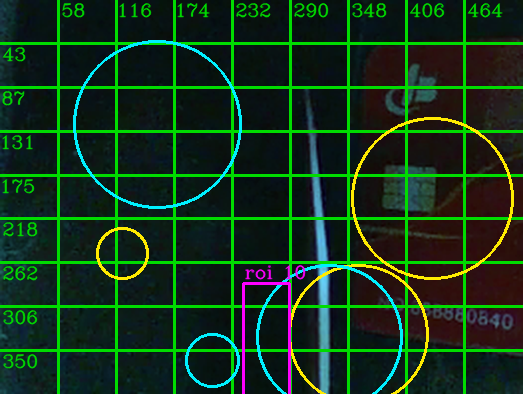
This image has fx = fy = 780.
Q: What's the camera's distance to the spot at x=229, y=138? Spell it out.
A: One hundred thirty millimetres.
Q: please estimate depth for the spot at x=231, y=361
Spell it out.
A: One hundred forty millimetres.
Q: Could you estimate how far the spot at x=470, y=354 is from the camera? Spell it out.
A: One hundred thirty-six millimetres.
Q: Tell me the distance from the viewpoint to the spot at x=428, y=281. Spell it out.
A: One hundred forty-two millimetres.
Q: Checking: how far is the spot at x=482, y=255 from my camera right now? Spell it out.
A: One hundred thirty-five millimetres.
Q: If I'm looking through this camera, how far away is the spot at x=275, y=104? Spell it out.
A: One hundred thirty-seven millimetres.
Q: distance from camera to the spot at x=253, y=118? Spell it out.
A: One hundred thirty-three millimetres.
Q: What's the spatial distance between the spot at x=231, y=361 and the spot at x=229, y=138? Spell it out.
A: Forty-one millimetres.
